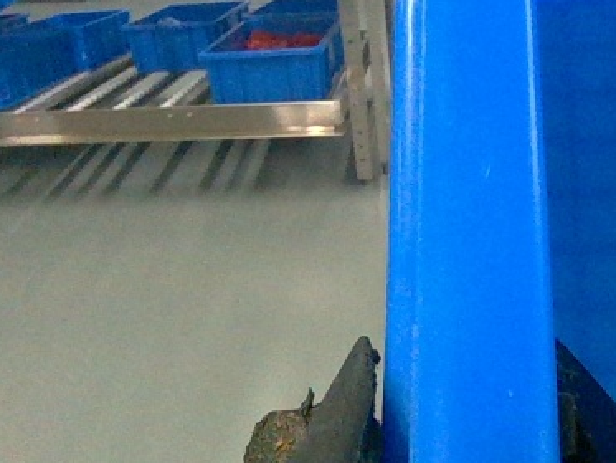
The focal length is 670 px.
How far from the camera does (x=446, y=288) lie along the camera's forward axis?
0.075 m

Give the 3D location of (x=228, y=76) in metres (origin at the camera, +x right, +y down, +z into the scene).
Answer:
(-0.213, -0.428, 1.885)

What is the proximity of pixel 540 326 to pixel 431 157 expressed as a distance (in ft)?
0.079

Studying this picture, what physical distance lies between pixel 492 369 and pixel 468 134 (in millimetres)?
29

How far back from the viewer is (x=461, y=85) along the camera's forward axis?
83mm

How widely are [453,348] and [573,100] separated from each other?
0.691 ft

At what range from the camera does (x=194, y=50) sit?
2360 mm

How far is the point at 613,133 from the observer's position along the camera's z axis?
24.3cm

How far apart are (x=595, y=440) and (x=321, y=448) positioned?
0.100 ft

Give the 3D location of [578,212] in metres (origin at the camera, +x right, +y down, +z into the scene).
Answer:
(0.102, -0.007, 0.241)

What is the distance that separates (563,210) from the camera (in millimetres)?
253

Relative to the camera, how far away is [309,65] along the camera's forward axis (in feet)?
5.980

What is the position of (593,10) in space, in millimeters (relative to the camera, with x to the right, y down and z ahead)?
(117, -91, 259)

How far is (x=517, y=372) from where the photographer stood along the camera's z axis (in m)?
0.070

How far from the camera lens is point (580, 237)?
0.775ft

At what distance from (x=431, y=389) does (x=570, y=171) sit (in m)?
0.202

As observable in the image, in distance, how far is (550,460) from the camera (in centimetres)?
6.7
